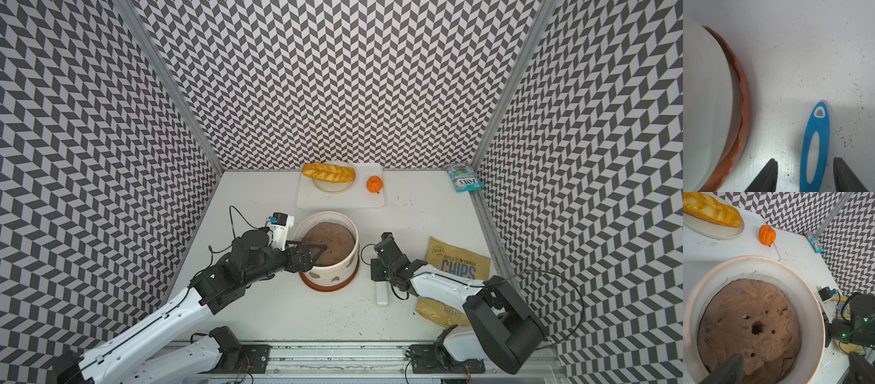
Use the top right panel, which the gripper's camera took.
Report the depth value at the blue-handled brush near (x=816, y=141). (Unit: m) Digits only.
0.107
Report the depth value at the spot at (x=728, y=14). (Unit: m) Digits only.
0.179
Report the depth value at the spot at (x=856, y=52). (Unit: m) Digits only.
0.112
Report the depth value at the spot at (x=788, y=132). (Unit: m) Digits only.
0.121
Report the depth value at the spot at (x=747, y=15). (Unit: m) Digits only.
0.167
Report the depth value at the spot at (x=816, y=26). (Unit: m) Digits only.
0.132
